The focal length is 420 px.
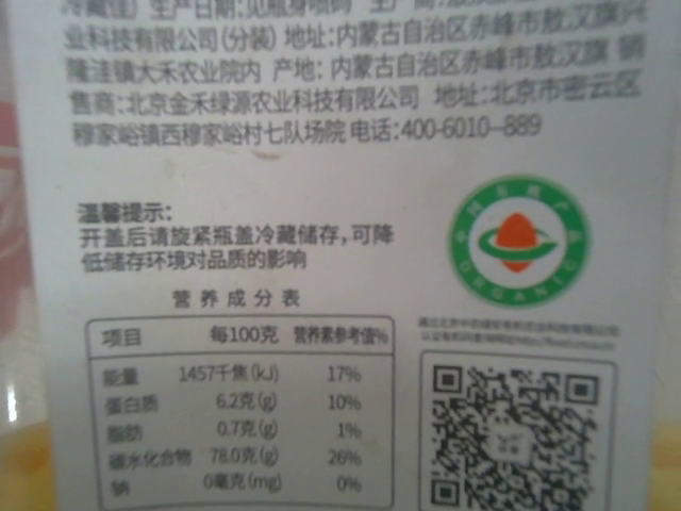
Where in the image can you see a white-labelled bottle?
(341, 256)

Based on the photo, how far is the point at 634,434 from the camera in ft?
0.228
